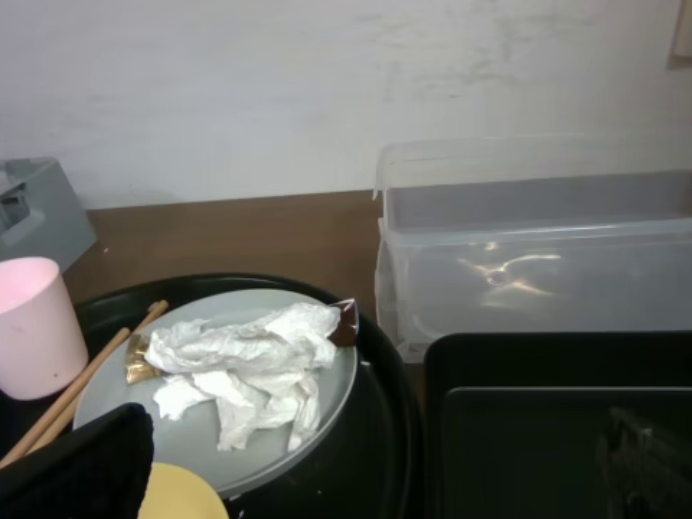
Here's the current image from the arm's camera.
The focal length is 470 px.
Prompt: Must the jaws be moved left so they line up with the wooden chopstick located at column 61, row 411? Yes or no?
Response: yes

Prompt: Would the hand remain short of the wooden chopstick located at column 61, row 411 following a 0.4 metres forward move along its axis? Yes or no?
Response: no

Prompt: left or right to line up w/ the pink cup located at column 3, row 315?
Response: left

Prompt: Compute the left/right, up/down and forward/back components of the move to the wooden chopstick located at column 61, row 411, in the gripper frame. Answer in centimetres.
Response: The fingertips will meet the wooden chopstick located at column 61, row 411 after a gripper-frame move of 21.7 centimetres left, 15.9 centimetres down and 17.5 centimetres forward.

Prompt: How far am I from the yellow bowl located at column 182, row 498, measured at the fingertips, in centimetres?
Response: 15.9 centimetres away.

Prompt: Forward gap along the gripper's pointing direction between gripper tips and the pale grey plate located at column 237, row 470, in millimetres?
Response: 127 millimetres from the fingertips.

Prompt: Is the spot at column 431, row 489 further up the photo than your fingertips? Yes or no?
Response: No.

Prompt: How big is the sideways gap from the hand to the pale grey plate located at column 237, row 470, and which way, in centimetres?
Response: For the pale grey plate located at column 237, row 470: 8.1 centimetres left.

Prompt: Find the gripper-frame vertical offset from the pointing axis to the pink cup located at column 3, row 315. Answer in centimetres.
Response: For the arm to point straight at the pink cup located at column 3, row 315, its up/down shift in the gripper frame is 8.2 centimetres down.

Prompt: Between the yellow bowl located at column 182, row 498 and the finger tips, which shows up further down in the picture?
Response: In the picture, the yellow bowl located at column 182, row 498 appears further down.

